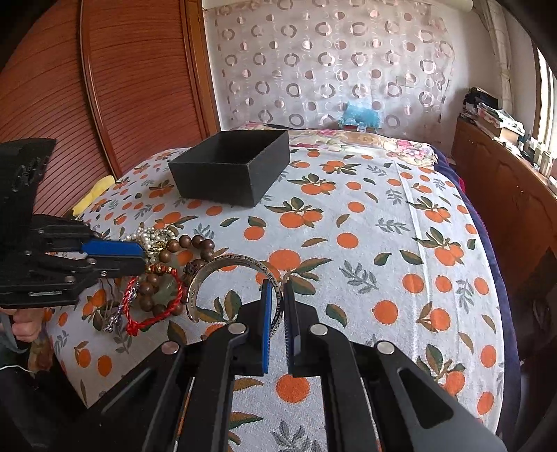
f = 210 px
[request] Could you estimate how far the surface at (132, 292) is from the camera?
A) 14.6 cm
B) 10.1 cm
C) 21.1 cm
[reply] A
[request] Is the surface at (264, 64) nearer the camera than the surface at (195, 89), or is it the reverse?
A) the surface at (195, 89)
B) the surface at (264, 64)
[reply] A
[request] is the surface at (295, 106) more distant from the lens than the surface at (373, 298)
A) Yes
B) No
[reply] A
[request] The surface at (132, 292) and the surface at (373, 298): distance?
A) 19.8 cm
B) 37.0 cm
[reply] A
